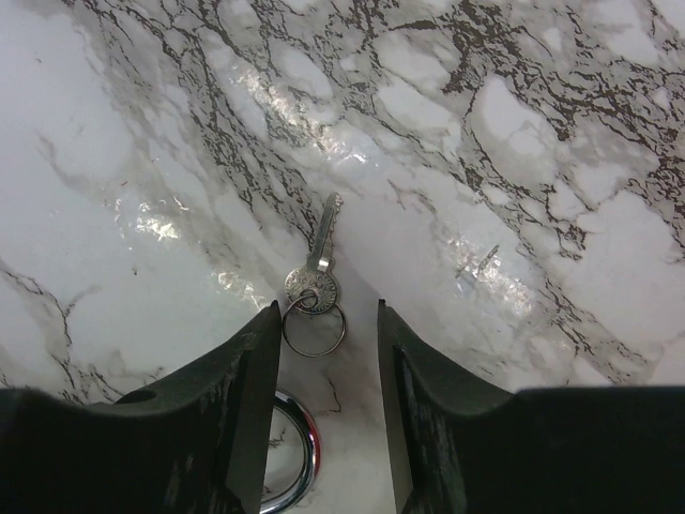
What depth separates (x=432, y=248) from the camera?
149 mm

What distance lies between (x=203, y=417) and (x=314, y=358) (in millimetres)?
91

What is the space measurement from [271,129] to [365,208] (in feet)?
0.140

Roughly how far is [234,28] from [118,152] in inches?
2.36

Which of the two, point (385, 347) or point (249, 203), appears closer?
point (385, 347)

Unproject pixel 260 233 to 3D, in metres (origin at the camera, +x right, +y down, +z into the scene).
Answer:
(-0.030, -0.009, 0.151)

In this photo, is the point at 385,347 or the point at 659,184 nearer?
the point at 385,347

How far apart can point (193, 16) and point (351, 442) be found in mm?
164

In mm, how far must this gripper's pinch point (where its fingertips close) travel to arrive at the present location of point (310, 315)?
9

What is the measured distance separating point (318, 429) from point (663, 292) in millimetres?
136

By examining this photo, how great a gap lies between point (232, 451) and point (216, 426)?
13mm

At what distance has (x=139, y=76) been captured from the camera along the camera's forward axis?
0.145m

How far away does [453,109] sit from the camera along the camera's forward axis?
0.142 meters

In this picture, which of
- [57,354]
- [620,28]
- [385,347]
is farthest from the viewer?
[57,354]

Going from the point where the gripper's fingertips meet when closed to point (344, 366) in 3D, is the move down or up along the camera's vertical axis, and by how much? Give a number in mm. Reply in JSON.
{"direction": "down", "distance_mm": 21}

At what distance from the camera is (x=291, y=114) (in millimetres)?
145

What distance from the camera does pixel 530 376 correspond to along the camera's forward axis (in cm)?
15.5

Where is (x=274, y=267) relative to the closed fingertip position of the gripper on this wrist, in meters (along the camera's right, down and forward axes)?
(-0.020, -0.017, 0.004)

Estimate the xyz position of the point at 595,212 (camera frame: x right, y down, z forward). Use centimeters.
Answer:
(8.7, -1.6, 14.5)

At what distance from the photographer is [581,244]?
0.147 m

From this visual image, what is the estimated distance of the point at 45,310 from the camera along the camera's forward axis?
0.159 m

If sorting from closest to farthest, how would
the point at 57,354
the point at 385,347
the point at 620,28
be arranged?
the point at 385,347 < the point at 620,28 < the point at 57,354

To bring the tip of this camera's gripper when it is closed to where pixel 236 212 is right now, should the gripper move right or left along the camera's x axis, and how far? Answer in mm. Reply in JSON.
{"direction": "left", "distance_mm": 33}

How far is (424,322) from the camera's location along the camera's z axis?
15.4 centimetres

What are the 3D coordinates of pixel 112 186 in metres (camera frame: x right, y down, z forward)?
(-0.084, -0.026, 0.151)

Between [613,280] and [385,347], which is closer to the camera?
[385,347]

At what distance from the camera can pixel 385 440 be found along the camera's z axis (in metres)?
0.161
